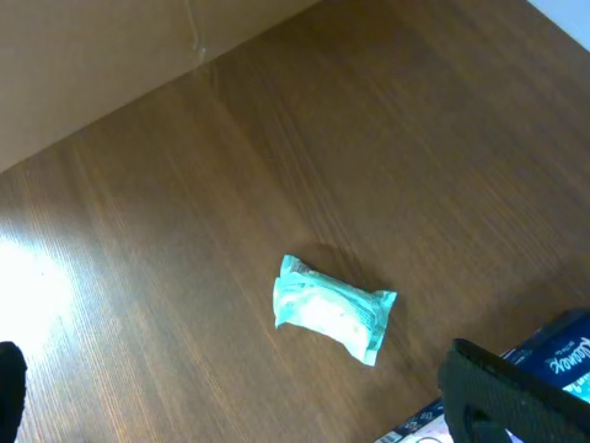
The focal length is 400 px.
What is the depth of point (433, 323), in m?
0.409
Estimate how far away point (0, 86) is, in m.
0.423
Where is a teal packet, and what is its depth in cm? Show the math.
Location: (322, 305)
Endpoints: (274, 291), (384, 329)
Size in the image = √((384 − 274)² + (329 − 291)²) = 116 px
True size ≈ 11.3 cm
Depth = focal length × true size ÷ size in the image = 400 × 11.3 ÷ 116 = 39.0 cm
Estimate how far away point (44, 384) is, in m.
0.090
